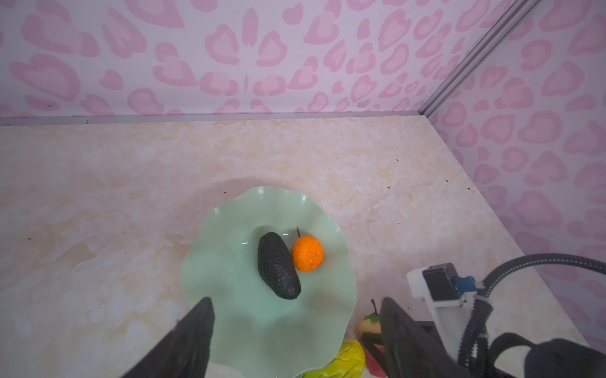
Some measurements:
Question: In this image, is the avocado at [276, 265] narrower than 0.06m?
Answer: Yes

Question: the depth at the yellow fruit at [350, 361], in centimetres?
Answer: 26.5cm

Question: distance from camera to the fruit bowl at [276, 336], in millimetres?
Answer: 277mm

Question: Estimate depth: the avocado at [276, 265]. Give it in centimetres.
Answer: 28.9cm

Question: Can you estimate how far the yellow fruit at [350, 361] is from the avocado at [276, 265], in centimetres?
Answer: 14.3cm

